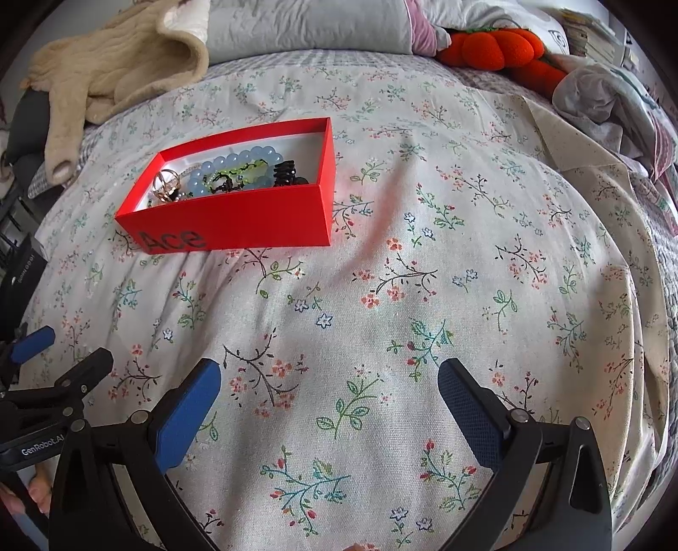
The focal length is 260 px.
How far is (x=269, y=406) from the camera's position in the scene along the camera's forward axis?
13.1 cm

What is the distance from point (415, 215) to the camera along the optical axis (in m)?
0.190

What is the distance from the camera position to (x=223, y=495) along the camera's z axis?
0.321 ft

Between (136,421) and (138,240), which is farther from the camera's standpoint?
(138,240)

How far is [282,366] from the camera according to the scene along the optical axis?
0.145m

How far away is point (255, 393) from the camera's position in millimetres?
136

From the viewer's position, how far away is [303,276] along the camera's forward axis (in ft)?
0.573

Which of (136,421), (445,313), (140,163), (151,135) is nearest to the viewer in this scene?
(136,421)

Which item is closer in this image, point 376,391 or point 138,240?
point 376,391

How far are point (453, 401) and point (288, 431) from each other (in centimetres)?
8.5

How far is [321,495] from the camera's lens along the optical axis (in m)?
0.102

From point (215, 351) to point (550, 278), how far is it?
10.13 inches

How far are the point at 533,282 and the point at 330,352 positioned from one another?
0.540 feet

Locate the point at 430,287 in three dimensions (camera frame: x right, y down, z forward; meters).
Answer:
(0.066, 0.001, 0.166)

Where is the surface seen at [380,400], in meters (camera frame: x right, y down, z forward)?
(0.027, 0.063, 0.132)

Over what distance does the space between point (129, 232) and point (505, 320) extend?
306 mm

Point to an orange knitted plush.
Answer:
(500, 47)

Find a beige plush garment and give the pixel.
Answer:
(115, 72)

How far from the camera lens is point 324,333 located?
155 millimetres
